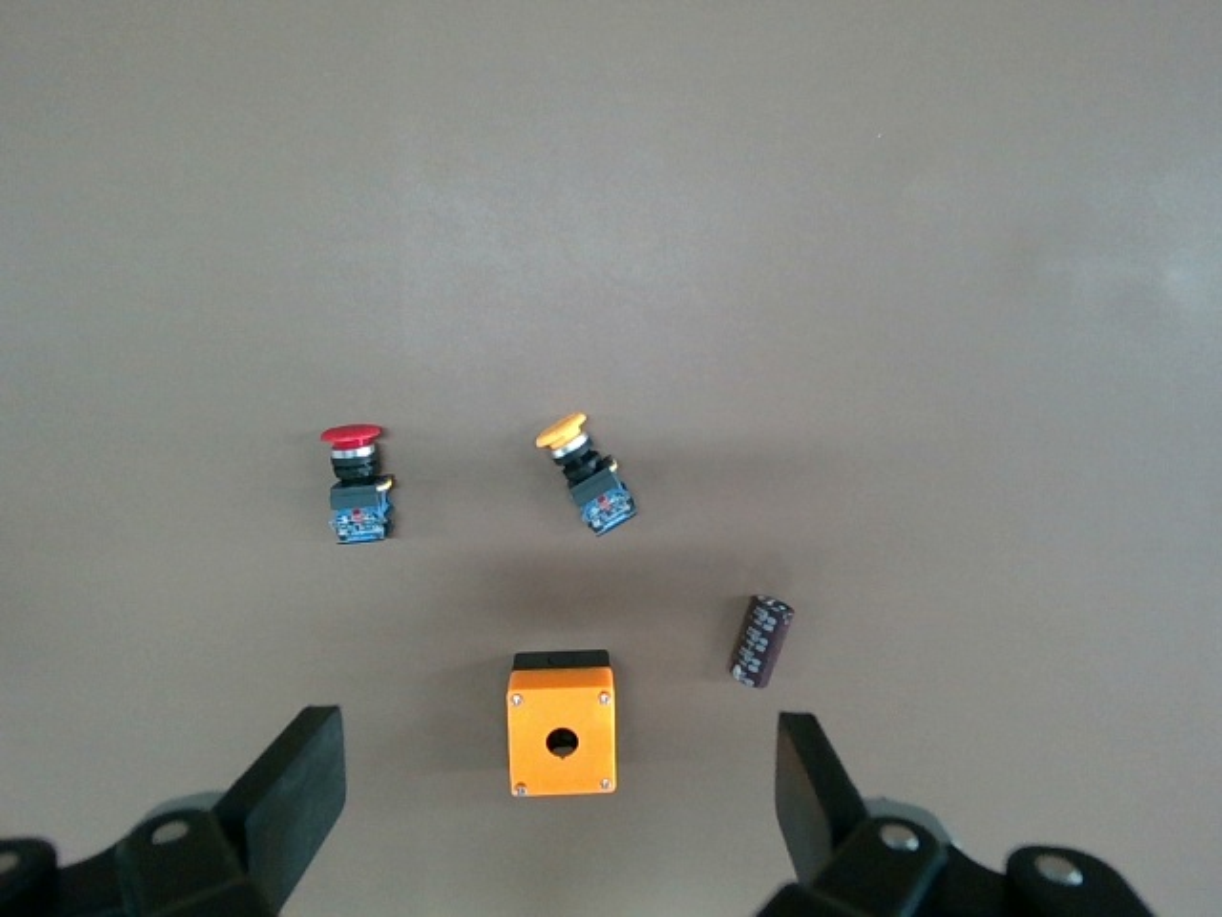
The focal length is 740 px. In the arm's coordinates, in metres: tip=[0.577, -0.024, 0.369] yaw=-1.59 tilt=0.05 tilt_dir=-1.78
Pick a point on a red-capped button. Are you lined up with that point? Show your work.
Red-capped button: at (358, 434)
Spot straight below the gripper: (569, 484)
Offset right in the image ≈ -0.142 m
Offset up in the image ≈ 0.036 m
Image right, in the arm's axes = (cos(yaw), sin(yaw)) = (cos(-1.59), sin(-1.59)) = (-0.019, -1.000)
Image up, in the arm's axes = (-sin(yaw), cos(yaw)) = (1.000, -0.019)
Move = offset right * image right + offset up * image up = -0.142 * (-0.019, -1.000) + 0.036 * (1.000, -0.019) = (0.039, 0.141) m
Goal = tip + move = (0.577, -0.024) + (0.039, 0.141) = (0.616, 0.117) m
Length of the move = sqrt(0.039^2 + 0.141^2) = 0.146 m
Lined up (within 0.02 m)? 0.146 >= 0.02, so no
